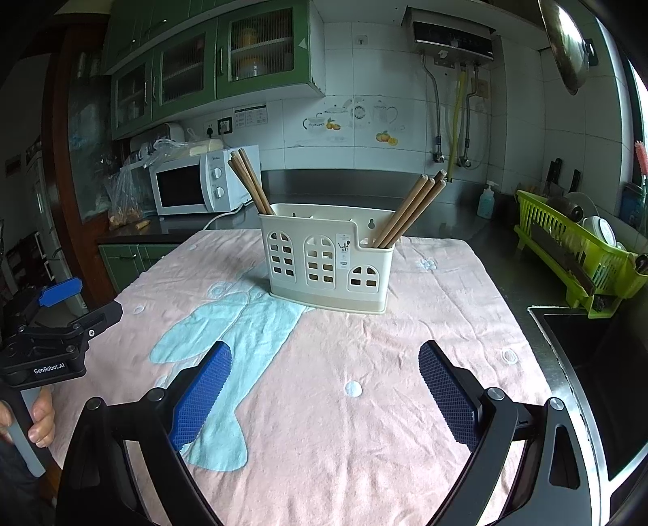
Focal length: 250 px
What's the camera's distance to point column 268, row 309?
[A] 631 mm
[B] 384 mm
Answer:
[B] 384 mm
How far away does point column 230, row 417 sit from the point where this was shot?
[A] 363 mm
[B] 585 mm
[C] 225 mm
Answer:
[C] 225 mm
Work out how far point column 132, row 390 is from the camera's viewpoint.
[A] 489 mm
[B] 1032 mm
[C] 231 mm
[D] 2181 mm
Answer:
[C] 231 mm
Of the two, point column 250, row 441 and point column 131, row 346, which is closest to the camera?
[A] point column 250, row 441
[B] point column 131, row 346
Answer:
[A] point column 250, row 441
how far point column 189, row 211 from point column 369, row 117
[A] 1360 mm
[B] 880 mm
Answer:
[B] 880 mm
